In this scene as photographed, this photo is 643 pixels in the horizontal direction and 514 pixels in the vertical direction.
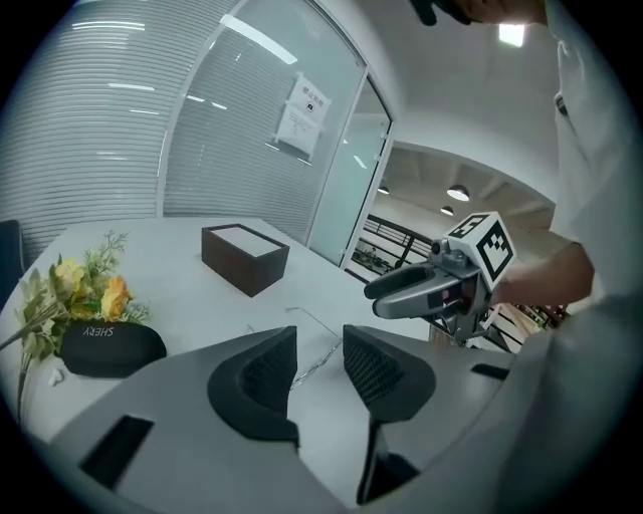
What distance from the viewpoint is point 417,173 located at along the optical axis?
339.0 centimetres

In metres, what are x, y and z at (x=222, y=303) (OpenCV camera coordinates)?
(-0.195, 0.100, 0.265)

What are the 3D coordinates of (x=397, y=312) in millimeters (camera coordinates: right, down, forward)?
(80, 61, 141)

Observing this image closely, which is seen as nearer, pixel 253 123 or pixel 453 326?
pixel 453 326

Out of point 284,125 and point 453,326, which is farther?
point 284,125

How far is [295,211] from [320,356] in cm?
108.6

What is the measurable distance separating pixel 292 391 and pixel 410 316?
0.185 meters

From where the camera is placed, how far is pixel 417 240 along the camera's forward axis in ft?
6.911

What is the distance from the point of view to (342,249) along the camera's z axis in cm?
239.3

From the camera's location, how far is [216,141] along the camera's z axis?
545 millimetres

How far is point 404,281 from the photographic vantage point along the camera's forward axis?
212 millimetres

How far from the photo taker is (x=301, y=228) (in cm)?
131.5

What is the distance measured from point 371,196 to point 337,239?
82.7 centimetres

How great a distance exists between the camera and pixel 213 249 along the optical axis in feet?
1.057

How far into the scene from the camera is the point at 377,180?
2.011 metres

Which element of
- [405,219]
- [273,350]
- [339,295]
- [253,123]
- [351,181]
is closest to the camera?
[273,350]

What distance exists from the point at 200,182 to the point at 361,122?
1.714 m

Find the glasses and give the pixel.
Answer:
(318,362)
